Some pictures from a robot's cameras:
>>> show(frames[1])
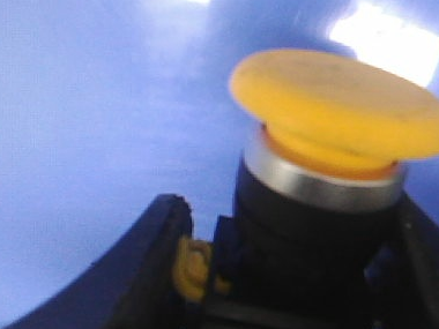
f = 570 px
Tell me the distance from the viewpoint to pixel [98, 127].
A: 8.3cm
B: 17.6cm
B

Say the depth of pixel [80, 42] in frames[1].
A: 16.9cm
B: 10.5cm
A

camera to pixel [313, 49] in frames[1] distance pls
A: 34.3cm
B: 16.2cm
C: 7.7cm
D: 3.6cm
B

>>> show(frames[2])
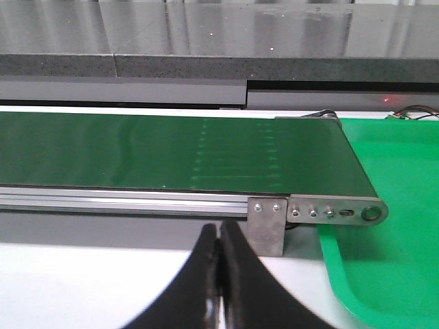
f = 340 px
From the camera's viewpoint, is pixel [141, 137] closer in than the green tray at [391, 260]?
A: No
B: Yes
A

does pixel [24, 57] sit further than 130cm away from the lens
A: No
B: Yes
A

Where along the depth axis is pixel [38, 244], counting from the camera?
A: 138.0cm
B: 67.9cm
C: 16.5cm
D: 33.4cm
D

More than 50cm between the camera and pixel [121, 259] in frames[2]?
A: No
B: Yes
A

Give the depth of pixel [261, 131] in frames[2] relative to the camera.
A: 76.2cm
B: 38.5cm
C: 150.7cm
B

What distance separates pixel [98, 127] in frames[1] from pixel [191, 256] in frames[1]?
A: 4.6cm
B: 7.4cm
B

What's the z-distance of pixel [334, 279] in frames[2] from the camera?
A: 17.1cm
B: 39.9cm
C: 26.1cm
C

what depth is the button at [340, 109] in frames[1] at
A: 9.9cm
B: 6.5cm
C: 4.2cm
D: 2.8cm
A

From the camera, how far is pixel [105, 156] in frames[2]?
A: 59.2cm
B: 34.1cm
B

